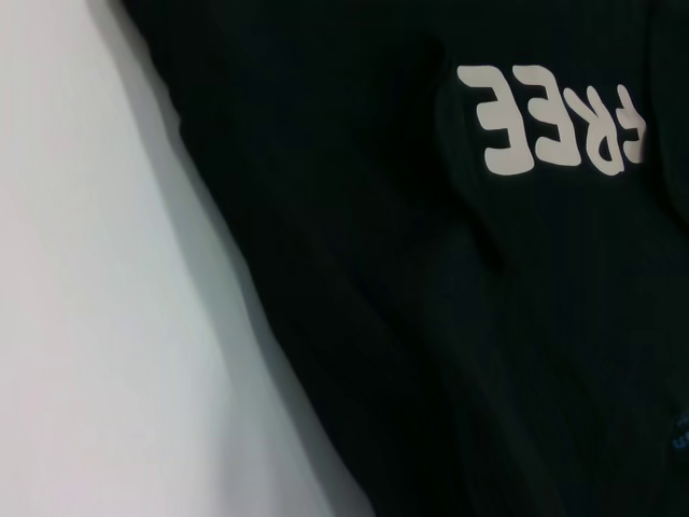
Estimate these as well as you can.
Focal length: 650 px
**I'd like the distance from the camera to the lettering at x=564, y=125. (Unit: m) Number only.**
0.326

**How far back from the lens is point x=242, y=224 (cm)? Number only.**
22.1

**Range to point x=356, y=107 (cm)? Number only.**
25.4

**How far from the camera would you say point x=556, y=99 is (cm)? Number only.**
33.1

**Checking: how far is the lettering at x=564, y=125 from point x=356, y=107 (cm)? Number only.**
12.8

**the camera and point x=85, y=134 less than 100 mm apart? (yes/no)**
No.

